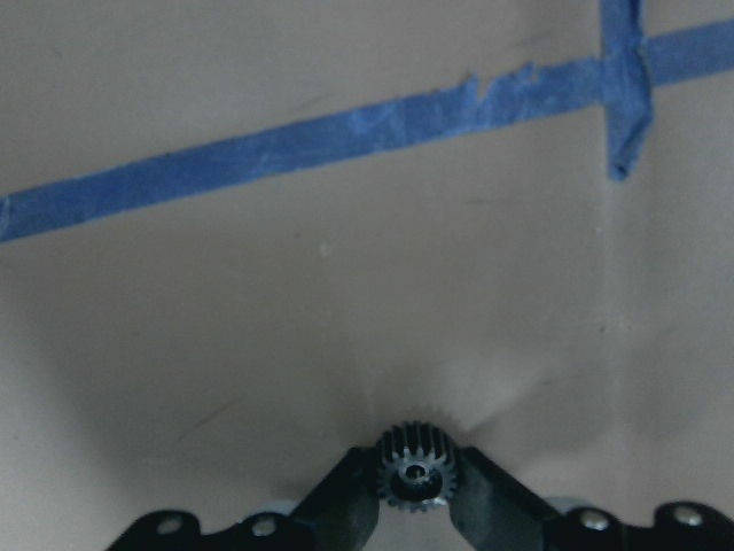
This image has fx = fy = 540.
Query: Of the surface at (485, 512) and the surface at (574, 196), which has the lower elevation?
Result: the surface at (574, 196)
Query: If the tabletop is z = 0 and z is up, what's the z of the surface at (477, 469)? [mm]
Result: 23 millimeters
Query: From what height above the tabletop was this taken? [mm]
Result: 115 millimeters
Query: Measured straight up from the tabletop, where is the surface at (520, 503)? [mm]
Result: 40 millimeters
